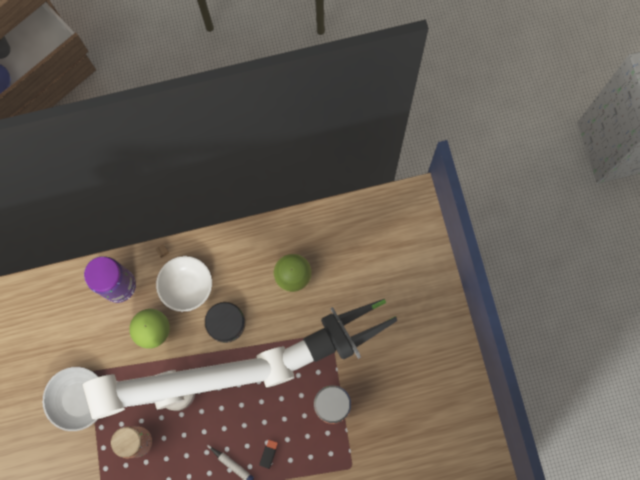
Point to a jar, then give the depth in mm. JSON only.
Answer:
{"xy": [109, 279], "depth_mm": 1814}

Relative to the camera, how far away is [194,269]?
1960 millimetres

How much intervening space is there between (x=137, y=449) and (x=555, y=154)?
1.793m

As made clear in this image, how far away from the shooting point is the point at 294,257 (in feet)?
6.248

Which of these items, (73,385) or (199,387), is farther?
(73,385)

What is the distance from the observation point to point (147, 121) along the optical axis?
1.859 m

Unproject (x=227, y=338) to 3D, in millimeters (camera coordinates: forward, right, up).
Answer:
(1901, -194, -207)

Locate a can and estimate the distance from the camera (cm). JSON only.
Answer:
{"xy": [224, 322], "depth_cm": 190.8}

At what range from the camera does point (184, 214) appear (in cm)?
259.0

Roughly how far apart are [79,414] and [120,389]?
15.44 inches

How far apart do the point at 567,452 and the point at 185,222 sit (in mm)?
1359

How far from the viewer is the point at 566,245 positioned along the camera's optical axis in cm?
291.7

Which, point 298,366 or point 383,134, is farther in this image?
point 383,134

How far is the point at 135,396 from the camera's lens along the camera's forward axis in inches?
61.95

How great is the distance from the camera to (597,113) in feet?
9.178

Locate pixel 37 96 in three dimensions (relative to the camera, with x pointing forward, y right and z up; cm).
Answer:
(291.7, -91.1, 46.3)

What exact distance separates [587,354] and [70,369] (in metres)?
1.663

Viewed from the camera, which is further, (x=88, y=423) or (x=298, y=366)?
(x=88, y=423)

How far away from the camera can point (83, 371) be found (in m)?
1.898
